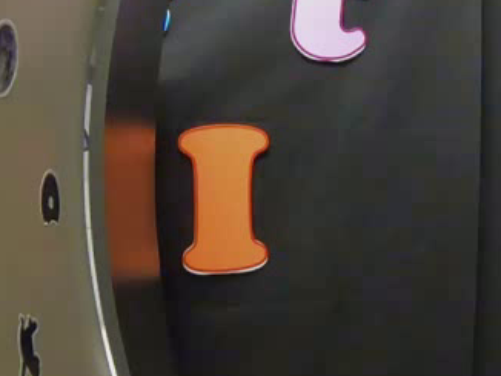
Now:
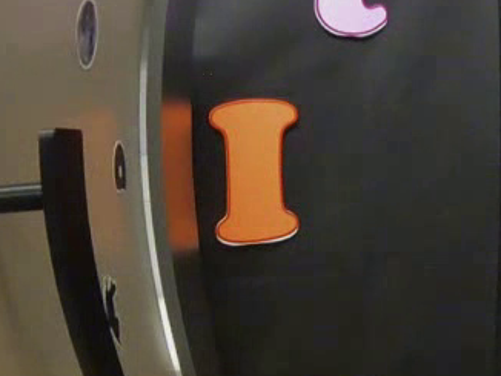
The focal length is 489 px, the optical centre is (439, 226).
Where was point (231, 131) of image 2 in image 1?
[200, 157]
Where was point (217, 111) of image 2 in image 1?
[186, 136]
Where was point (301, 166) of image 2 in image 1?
[272, 195]
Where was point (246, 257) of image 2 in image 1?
[212, 286]
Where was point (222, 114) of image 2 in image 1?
[191, 139]
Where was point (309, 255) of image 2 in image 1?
[278, 286]
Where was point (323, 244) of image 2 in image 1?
[293, 276]
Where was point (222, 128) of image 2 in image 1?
[190, 153]
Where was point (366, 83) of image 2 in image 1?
[341, 110]
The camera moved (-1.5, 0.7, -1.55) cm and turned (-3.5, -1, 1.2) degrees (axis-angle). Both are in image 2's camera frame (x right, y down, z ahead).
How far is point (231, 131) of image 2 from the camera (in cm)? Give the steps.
Same point in image 1: (200, 157)
Lens distortion: too large to triangulate
Depth by eye ≈ 36.0 cm
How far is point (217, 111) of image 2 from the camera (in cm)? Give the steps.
Same point in image 1: (186, 136)
Lens distortion: too large to triangulate
Depth by eye ≈ 35.2 cm
